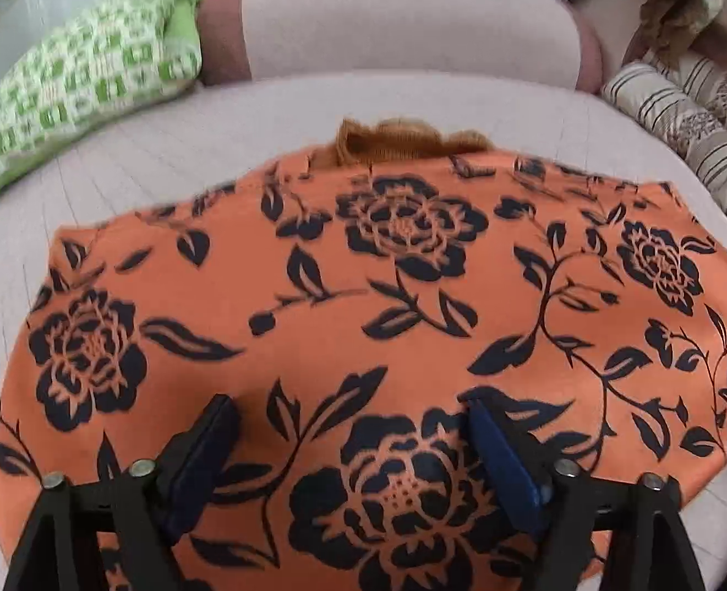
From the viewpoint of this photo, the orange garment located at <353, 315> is 0.14 metres away.
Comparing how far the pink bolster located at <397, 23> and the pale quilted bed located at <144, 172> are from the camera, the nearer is the pale quilted bed.
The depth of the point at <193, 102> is 0.40 metres.
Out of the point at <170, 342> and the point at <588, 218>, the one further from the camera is the point at <588, 218>.
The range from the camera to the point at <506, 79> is 0.49 metres.
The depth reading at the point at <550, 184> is 0.21 metres.
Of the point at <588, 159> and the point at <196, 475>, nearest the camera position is the point at <196, 475>.
